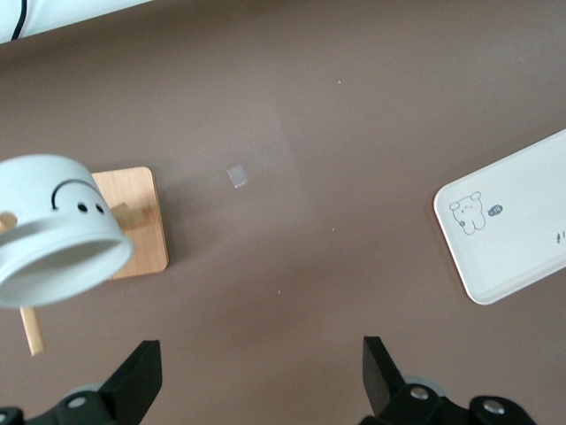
So is the cup at 53,234 left of the fingers, or right of them?
Answer:
left
how much left or right till im lined up with the rack at 149,225
Use inches.
Answer:
left 7.7
How far in the gripper's pointing direction does the rack at 149,225 lie beyond the fingertips (inches)? Leave out the unit.
Answer:
13.9
